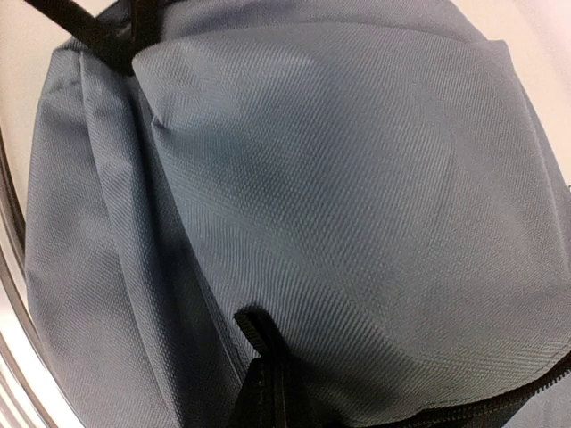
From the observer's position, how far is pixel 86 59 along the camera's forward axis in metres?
0.107

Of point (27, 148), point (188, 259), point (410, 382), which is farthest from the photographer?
point (27, 148)

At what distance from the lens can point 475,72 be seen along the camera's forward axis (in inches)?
4.53

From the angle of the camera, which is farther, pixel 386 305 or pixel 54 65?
pixel 54 65

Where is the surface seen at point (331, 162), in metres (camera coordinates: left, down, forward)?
(-0.016, -0.016, 0.092)

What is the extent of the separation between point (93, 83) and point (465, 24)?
0.197 meters

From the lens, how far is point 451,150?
0.102 metres

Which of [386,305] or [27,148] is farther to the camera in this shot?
[27,148]

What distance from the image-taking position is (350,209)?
8.9 cm

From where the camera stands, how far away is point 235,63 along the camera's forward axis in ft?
0.312

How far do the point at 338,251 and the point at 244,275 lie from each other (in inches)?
1.14

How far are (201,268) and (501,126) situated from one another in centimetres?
14.1

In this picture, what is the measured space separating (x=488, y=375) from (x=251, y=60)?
5.27 inches

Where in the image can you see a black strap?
[93,37]

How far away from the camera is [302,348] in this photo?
0.085m

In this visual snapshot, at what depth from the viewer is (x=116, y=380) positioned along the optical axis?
9.0 centimetres

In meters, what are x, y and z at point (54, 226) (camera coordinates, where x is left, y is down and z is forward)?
(0.090, 0.005, 0.101)

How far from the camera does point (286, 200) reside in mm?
89
